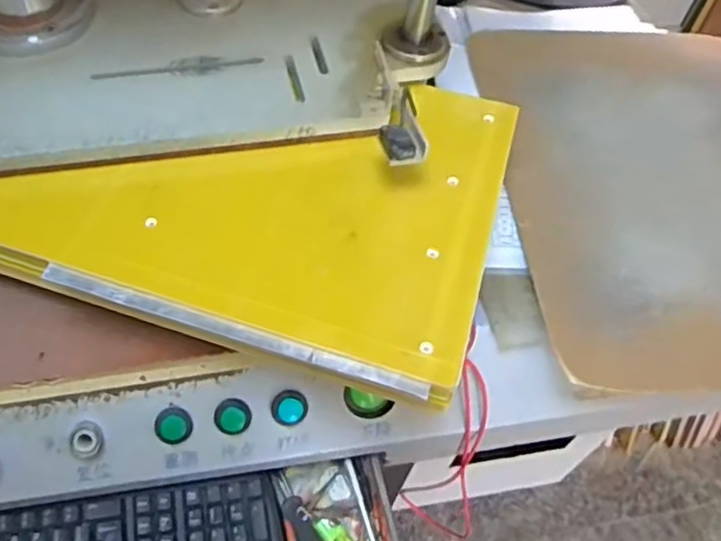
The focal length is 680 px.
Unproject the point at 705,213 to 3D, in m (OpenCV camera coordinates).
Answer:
(0.330, -0.055, 0.712)

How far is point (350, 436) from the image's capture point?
0.615 meters

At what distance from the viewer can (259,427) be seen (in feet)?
1.936

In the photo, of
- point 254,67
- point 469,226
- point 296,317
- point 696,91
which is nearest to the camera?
point 296,317

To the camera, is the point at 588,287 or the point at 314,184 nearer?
the point at 314,184

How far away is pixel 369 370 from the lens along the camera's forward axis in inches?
18.47

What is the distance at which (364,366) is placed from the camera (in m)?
0.470

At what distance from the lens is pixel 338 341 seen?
0.489m

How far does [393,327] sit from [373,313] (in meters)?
0.019

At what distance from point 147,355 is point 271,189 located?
0.577ft

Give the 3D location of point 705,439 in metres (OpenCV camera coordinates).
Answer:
(0.749, 0.372, 1.608)

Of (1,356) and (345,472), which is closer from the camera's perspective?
(1,356)

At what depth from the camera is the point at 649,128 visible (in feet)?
2.471

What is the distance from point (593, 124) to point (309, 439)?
44.1 centimetres

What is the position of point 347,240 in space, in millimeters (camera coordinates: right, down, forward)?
(-12, -24, 540)

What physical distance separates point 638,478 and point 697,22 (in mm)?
1569

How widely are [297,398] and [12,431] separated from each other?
246 millimetres

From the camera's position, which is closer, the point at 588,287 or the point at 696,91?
the point at 588,287

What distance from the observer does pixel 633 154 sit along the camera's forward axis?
0.731 metres

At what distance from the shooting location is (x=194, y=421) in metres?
0.571

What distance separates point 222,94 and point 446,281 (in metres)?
0.255

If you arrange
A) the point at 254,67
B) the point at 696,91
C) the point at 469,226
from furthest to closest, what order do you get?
the point at 696,91 → the point at 254,67 → the point at 469,226

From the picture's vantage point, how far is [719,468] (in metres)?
1.611
